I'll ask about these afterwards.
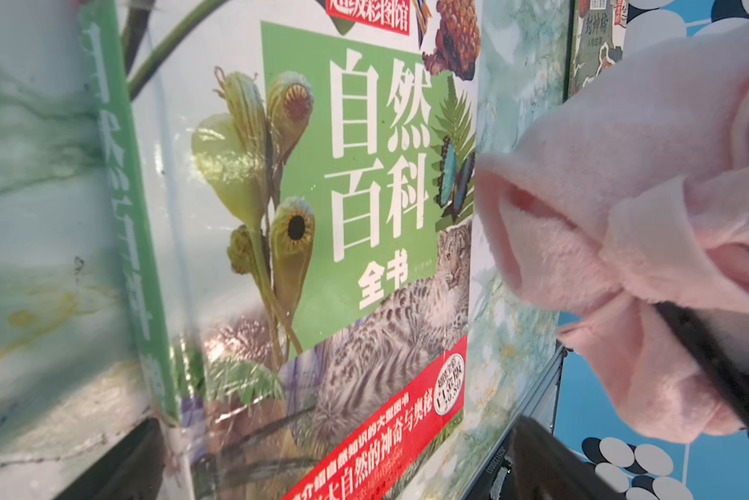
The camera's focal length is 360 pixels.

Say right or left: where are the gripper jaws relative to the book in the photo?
right
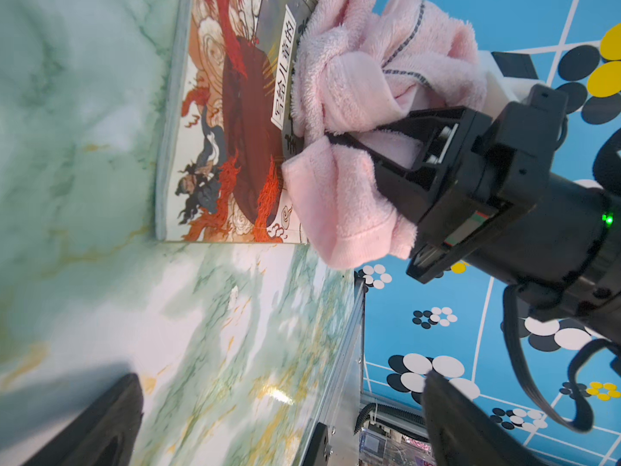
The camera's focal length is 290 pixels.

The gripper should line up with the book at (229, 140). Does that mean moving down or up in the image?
up
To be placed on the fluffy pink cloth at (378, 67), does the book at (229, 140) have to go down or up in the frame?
up
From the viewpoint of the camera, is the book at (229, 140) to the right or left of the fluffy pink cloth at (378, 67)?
left
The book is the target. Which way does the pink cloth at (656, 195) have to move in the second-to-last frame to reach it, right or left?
left
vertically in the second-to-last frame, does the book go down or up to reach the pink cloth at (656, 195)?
down
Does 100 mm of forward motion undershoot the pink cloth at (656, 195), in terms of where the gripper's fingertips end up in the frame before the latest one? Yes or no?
no
